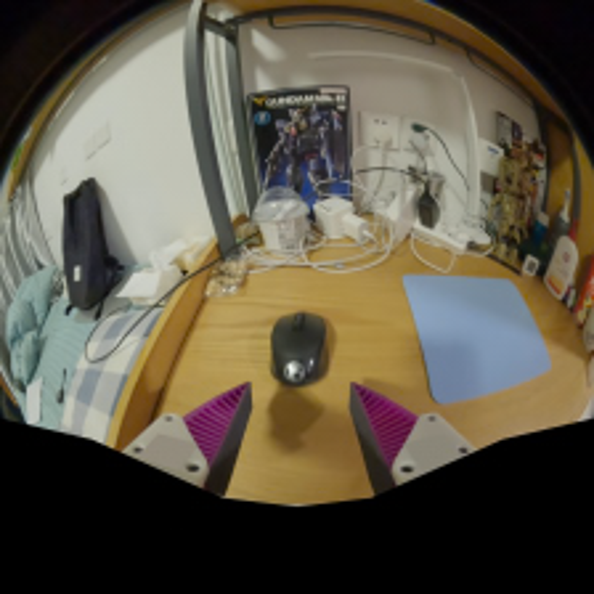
Can I get the width of the small dark mouse? Measure in cm. Leave out the unit.
5.4

Find the depth of the small dark mouse. Measure in cm. Leave out the unit.
22.8

